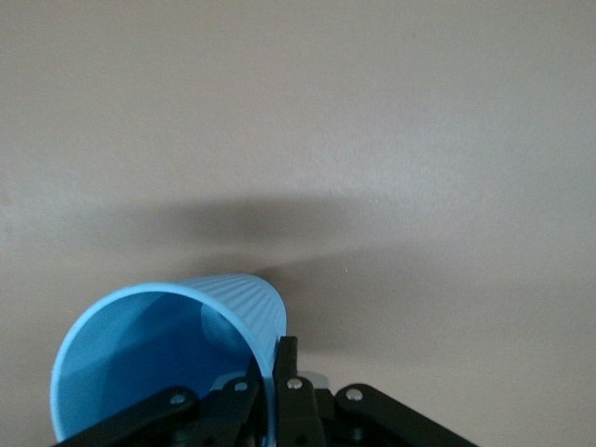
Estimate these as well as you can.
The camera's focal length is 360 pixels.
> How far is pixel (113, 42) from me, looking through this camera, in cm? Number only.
23.5
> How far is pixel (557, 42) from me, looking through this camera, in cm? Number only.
21.9
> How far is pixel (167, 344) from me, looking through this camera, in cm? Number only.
19.7
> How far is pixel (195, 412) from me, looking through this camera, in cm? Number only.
10.8
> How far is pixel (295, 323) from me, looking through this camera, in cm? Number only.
24.3
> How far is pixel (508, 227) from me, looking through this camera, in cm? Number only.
22.9
